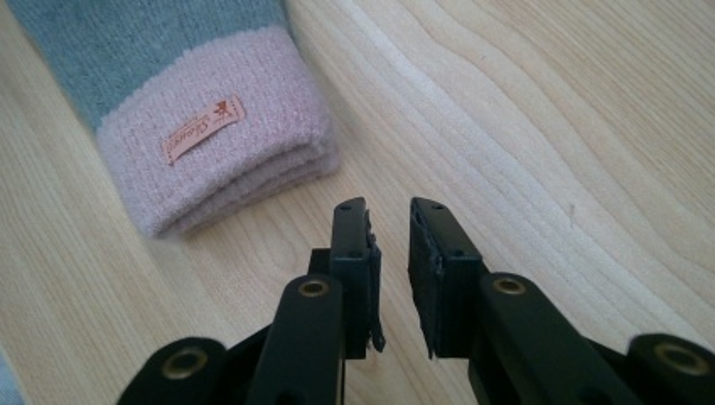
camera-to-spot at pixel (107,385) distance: 14 cm
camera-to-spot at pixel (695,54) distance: 16 cm
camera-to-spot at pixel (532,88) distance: 16 cm
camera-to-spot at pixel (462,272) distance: 7 cm
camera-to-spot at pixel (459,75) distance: 16 cm
